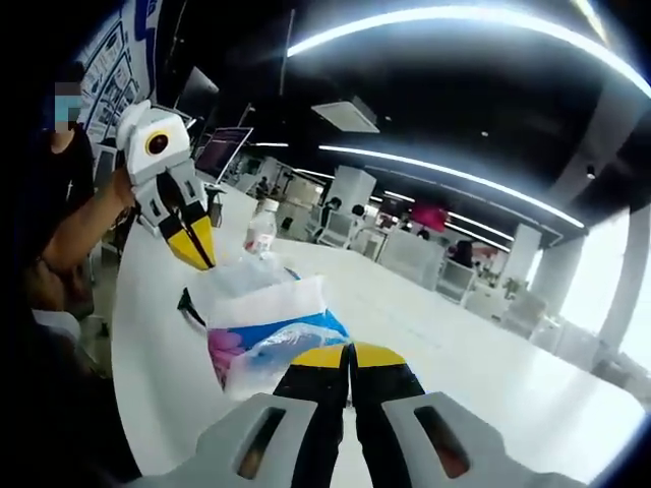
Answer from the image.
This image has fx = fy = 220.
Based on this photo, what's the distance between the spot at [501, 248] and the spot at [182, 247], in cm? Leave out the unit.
603.9

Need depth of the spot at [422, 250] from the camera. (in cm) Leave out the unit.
158.1

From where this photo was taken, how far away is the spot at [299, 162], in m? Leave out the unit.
5.353

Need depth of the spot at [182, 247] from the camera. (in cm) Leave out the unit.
16.2

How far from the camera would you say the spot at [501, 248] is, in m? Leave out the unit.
4.507

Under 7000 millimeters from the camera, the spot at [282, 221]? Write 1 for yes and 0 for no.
1

